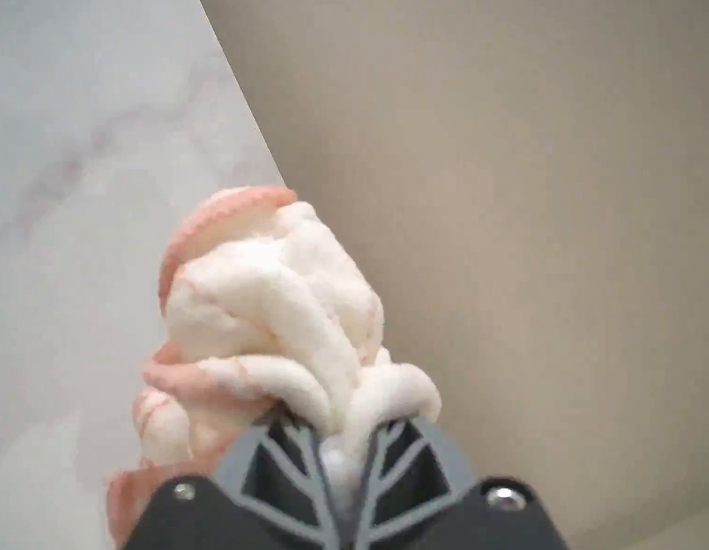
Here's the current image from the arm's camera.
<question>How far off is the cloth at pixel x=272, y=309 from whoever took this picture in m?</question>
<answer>0.100</answer>
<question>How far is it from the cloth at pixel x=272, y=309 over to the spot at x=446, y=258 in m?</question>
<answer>0.879</answer>
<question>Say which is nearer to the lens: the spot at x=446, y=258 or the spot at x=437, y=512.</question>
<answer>spot at x=437, y=512</answer>
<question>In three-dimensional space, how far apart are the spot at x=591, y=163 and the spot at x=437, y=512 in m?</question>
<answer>0.988</answer>
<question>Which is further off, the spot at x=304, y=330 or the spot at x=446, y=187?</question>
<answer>spot at x=446, y=187</answer>
